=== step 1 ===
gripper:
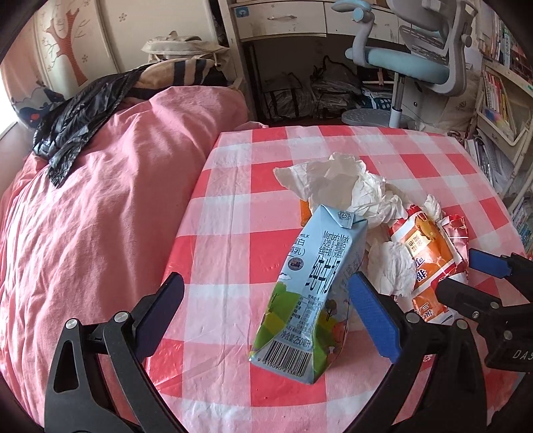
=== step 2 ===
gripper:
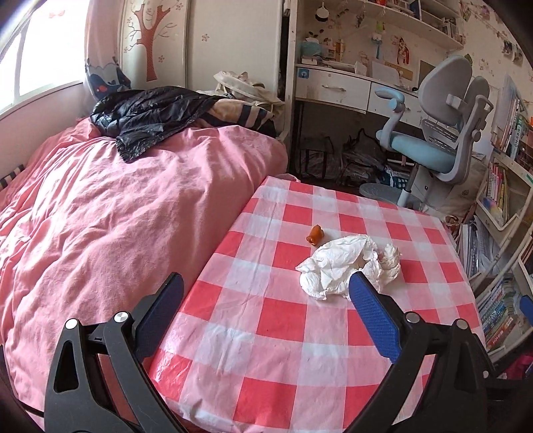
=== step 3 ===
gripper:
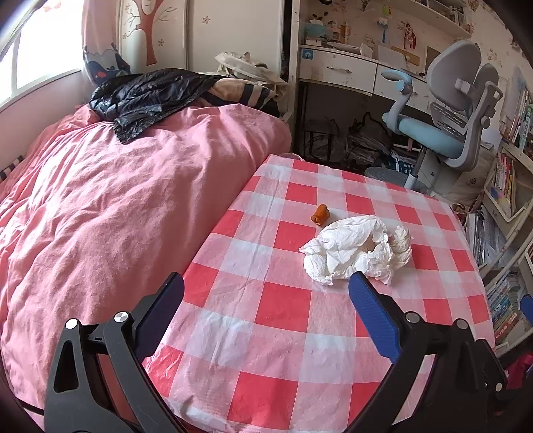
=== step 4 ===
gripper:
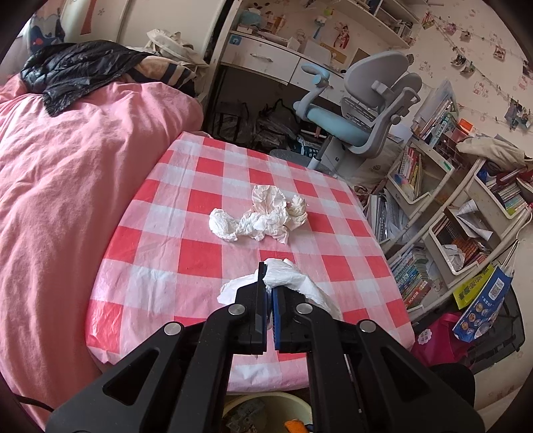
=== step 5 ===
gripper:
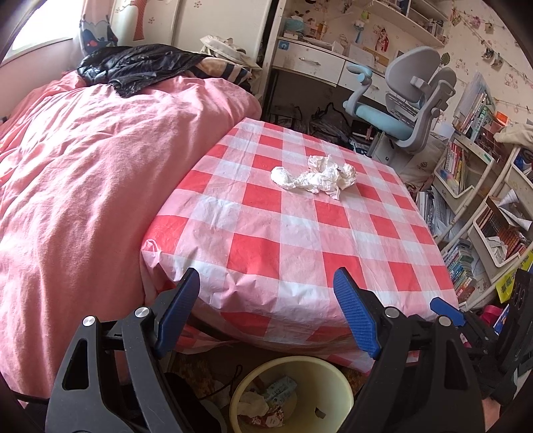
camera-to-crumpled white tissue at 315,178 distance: 0.35 m
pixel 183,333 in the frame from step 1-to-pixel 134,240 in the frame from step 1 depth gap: 0.04 m
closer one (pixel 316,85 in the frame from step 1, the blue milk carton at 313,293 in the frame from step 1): The blue milk carton at 313,293 in the frame from step 1
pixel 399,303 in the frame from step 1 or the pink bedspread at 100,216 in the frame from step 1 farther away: The pink bedspread at 100,216 in the frame from step 1
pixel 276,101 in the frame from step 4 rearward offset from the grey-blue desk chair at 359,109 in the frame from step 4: 0.77 m
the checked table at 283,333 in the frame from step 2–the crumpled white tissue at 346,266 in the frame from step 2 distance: 0.13 m
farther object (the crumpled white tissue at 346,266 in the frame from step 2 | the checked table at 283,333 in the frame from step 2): The crumpled white tissue
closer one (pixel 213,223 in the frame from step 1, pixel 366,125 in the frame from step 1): Pixel 213,223 in the frame from step 1
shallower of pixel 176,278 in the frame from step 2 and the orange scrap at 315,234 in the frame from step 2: Pixel 176,278 in the frame from step 2
